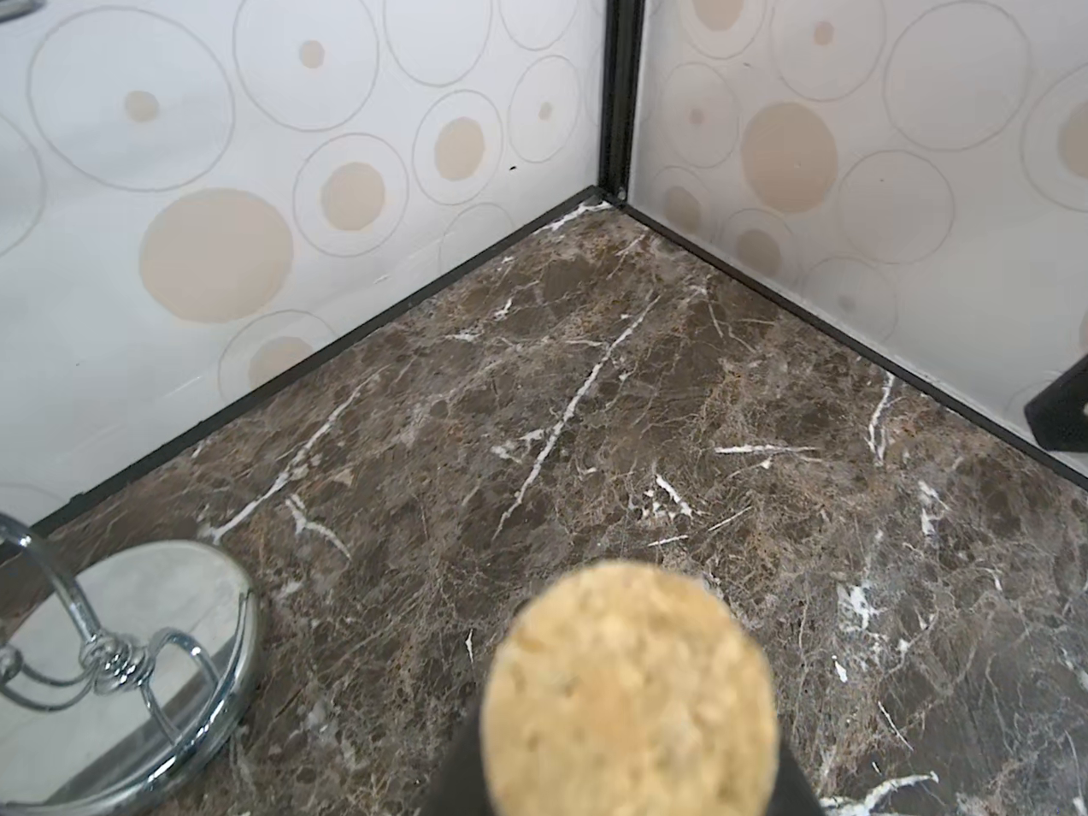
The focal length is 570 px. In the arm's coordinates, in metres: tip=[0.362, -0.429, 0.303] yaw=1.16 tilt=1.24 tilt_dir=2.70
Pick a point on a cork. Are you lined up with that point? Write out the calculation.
Cork: pixel (628, 695)
Going straight down, the gripper lands at: (613, 684)
Error right in the picture: about -0.001 m
Error up in the picture: about -0.011 m
Picture right, in the arm's axes = (cos(yaw), sin(yaw)) = (cos(1.16), sin(1.16)) = (0.399, 0.917)
Picture up, in the arm's axes = (-sin(yaw), cos(yaw)) = (-0.917, 0.399)
Move = error right * picture right + error up * picture up = -0.001 * (0.399, 0.917) + (-0.011) * (-0.917, 0.399) = (0.010, -0.005) m
Target = tip + move = (0.362, -0.429) + (0.010, -0.005) = (0.372, -0.434) m
Distance to move = sqrt(0.010^2 + (-0.005)^2) = 0.011 m
Lined up (within 0.02 m)? 0.011 < 0.02, so yes
